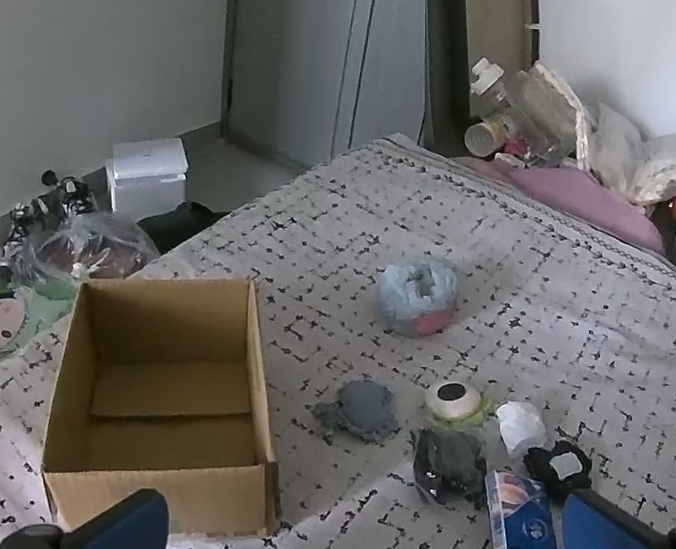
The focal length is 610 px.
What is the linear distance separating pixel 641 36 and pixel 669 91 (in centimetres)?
12.4

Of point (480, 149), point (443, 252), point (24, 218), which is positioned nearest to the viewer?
point (443, 252)

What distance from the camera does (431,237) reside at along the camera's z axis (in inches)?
28.89

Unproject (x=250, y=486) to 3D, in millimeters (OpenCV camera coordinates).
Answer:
(-55, 129, 355)

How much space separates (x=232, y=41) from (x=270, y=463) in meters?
1.639

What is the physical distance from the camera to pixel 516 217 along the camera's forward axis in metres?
0.791

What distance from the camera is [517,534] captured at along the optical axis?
381mm

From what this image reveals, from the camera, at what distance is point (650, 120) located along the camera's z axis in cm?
111.1

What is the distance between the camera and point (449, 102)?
1.006 metres

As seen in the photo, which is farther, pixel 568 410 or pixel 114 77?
pixel 114 77

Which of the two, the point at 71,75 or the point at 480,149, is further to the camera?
the point at 71,75

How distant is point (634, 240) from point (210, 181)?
120.7cm

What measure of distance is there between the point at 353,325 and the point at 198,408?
0.185 meters

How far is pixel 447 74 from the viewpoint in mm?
983

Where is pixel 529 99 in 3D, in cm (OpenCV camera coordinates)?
(33.1, -31.6, 100.2)

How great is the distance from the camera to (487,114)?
1.029 meters

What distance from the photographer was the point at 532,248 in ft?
2.428

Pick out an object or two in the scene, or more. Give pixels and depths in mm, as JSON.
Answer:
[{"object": "blue-pink fluffy ball", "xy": [419, 297], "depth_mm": 571}, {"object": "open cardboard box", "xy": [158, 409], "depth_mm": 483}, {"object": "black pouch", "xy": [561, 462], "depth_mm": 445}, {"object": "white eyeball toy", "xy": [452, 399], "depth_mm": 488}, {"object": "patterned bedspread", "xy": [578, 328], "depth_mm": 626}, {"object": "blue tissue pack", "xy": [521, 517], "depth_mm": 392}]
